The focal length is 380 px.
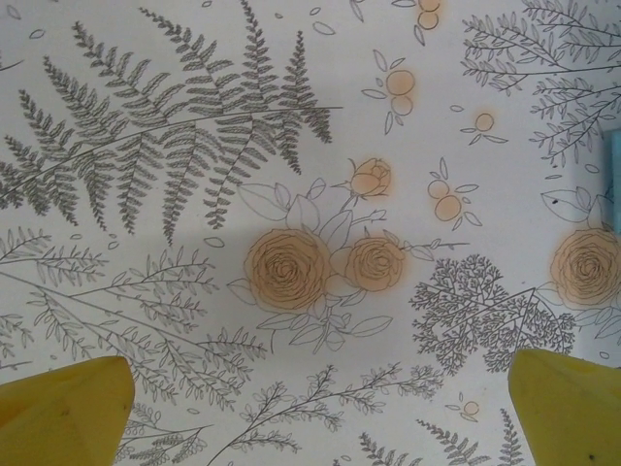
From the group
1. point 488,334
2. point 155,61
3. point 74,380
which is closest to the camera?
point 74,380

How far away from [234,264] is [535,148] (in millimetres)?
151

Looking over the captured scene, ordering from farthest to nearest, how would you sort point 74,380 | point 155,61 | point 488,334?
point 488,334
point 155,61
point 74,380

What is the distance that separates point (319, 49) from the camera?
16.6cm

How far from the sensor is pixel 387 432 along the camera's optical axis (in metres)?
0.189

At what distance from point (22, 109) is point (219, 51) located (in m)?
0.090

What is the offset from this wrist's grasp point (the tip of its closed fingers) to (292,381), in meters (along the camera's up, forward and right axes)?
(-0.038, 0.090, -0.012)

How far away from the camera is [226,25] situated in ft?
0.537

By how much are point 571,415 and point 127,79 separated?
7.51 inches

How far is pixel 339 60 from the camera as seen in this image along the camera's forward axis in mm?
167

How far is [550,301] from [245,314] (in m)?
0.149

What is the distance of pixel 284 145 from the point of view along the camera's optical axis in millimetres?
171

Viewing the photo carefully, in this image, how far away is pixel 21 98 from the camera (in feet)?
0.537

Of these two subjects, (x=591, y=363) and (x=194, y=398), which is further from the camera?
(x=194, y=398)

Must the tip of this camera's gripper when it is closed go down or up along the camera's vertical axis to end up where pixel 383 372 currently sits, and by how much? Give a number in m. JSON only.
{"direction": "down", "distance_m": 0.034}

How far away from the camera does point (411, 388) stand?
18.7 centimetres

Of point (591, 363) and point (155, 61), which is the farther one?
point (155, 61)

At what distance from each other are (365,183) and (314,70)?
5.5cm

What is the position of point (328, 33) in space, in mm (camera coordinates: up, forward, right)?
(88, 166, 6)

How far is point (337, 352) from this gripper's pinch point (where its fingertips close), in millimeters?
93

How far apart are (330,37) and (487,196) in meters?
0.102

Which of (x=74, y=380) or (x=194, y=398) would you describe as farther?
(x=194, y=398)

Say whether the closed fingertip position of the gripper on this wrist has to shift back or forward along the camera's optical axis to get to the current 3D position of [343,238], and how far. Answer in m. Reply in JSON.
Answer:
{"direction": "forward", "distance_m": 0.083}

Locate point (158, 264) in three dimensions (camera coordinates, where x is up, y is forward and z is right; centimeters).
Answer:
(-1.4, 17.5, -7.2)

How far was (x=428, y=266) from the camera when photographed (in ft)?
0.590

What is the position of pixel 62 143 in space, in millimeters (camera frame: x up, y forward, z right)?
(40, 167, -112)

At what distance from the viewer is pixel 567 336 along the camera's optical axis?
18.7cm
